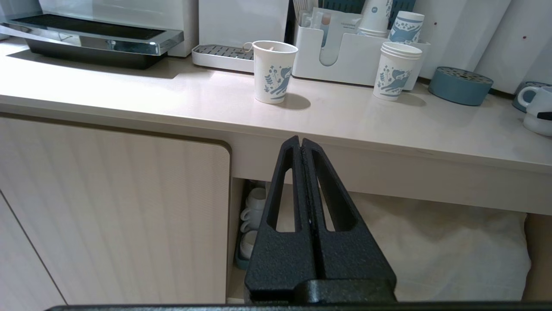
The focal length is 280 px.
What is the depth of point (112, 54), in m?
0.513
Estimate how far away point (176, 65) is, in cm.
58.6
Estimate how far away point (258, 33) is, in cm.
63.4
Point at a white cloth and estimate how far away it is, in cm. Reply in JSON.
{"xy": [453, 245], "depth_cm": 68.8}
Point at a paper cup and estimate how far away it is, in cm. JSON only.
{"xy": [274, 53], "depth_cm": 42.7}
